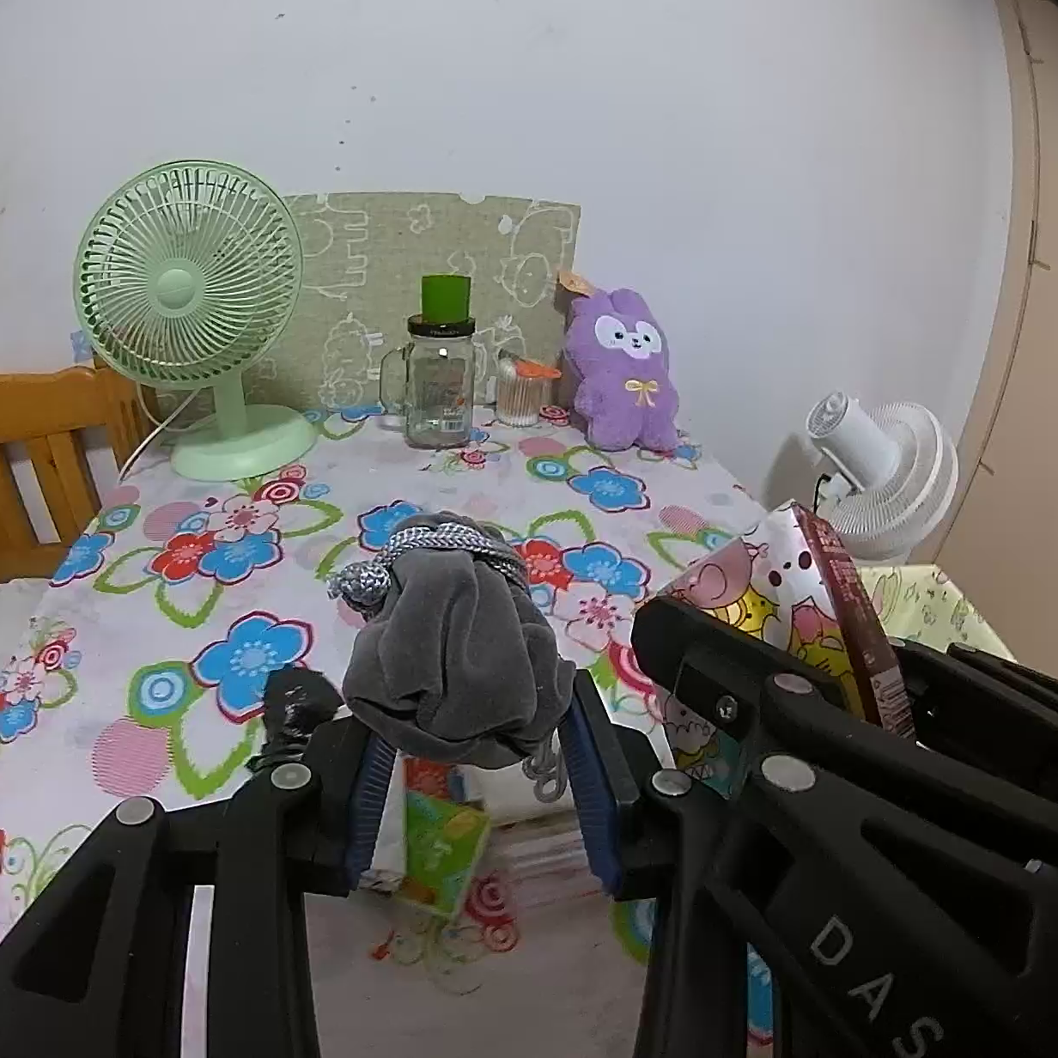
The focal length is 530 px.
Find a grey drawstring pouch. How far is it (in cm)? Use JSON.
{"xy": [459, 671], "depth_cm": 9.2}
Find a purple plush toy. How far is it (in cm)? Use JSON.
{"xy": [616, 346], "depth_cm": 58.0}
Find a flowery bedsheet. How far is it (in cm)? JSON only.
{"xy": [191, 586], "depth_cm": 36.6}
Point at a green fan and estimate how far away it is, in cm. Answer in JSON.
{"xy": [191, 261], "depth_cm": 33.6}
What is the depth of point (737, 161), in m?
0.535
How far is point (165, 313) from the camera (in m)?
0.353
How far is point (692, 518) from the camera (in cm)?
48.6
